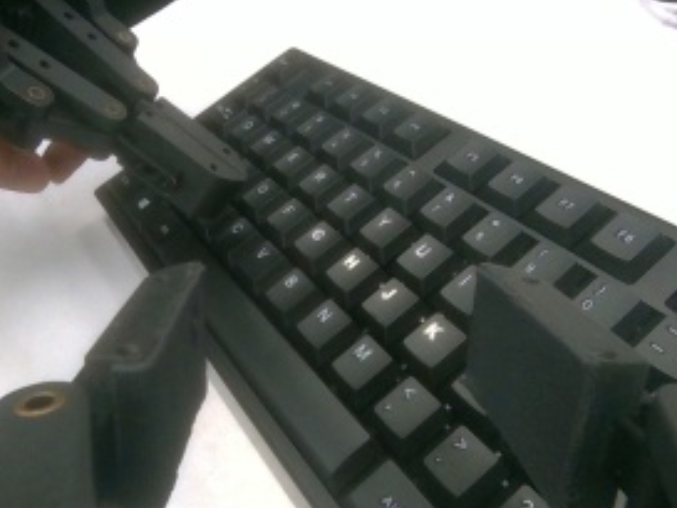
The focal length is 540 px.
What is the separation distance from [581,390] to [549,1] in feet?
0.86

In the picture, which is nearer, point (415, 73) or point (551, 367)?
point (551, 367)

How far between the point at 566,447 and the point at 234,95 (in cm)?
23.4

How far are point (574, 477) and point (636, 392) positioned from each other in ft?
0.05

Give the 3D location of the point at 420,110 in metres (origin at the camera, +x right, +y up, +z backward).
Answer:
(0.032, 0.058, -0.223)

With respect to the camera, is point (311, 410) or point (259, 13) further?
point (259, 13)

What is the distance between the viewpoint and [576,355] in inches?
2.87

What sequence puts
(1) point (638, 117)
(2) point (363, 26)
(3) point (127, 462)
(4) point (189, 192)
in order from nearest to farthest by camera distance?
1. (3) point (127, 462)
2. (4) point (189, 192)
3. (1) point (638, 117)
4. (2) point (363, 26)

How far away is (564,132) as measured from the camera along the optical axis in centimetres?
21.9

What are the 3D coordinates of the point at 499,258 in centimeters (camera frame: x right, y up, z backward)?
(4.8, -0.2, -16.8)

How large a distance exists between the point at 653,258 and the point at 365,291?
81 millimetres

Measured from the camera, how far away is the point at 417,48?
0.28 m

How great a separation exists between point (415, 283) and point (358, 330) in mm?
23

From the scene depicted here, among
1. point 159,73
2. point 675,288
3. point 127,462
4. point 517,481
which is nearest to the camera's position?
point 127,462

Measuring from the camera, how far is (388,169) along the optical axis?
8.07 inches

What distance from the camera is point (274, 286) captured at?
0.18 m

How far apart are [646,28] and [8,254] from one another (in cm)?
31.7

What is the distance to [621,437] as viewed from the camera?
7.1 cm

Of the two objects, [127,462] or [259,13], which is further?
[259,13]

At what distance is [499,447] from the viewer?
0.440ft

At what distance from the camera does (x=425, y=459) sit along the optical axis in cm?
13.3

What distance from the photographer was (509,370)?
8.9 centimetres

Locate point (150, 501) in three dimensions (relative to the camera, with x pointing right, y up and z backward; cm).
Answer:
(-2.5, -3.3, -6.8)
